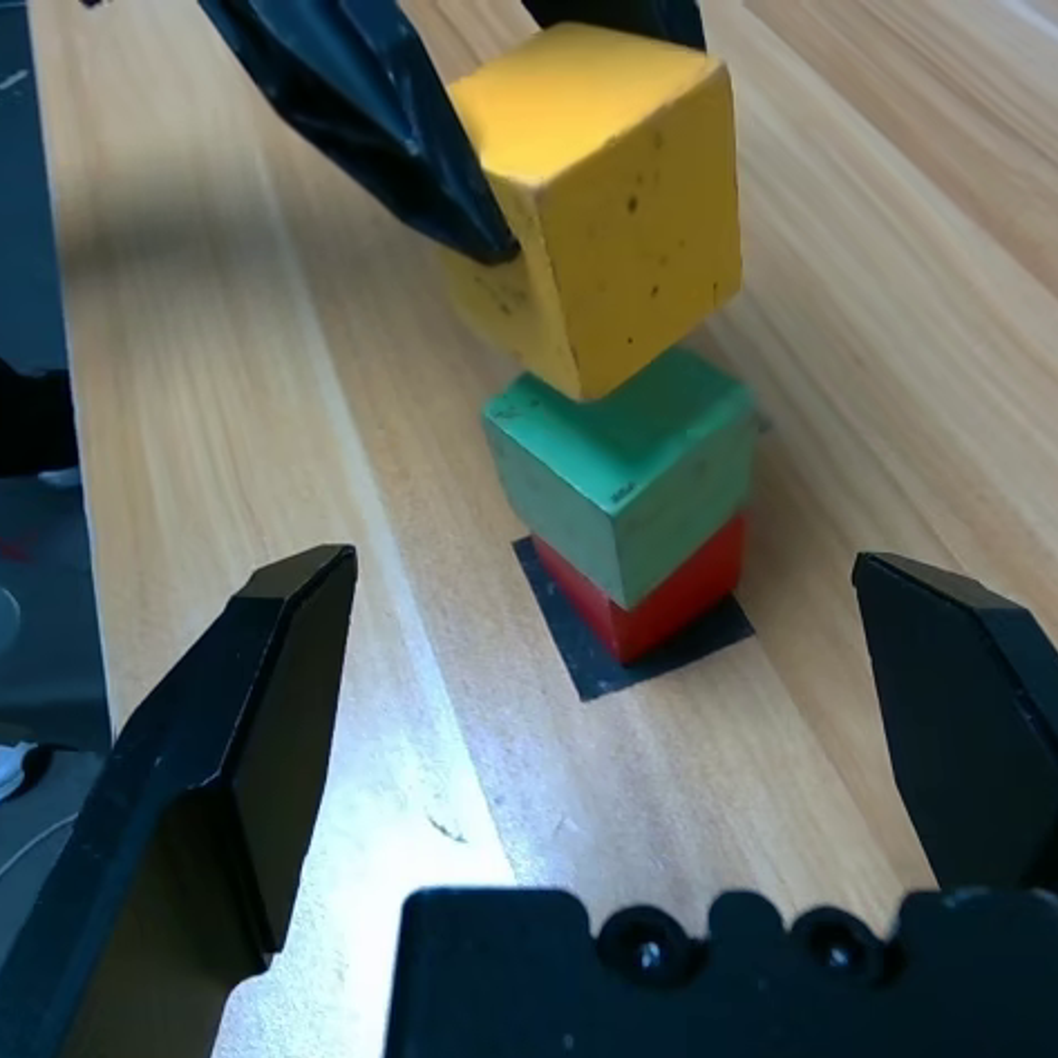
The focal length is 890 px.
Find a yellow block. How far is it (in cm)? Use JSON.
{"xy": [605, 195], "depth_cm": 13.2}
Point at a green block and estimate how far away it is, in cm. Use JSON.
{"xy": [622, 466], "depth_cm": 16.9}
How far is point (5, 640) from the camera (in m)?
0.413
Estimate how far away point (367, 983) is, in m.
0.200
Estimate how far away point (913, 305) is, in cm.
27.4
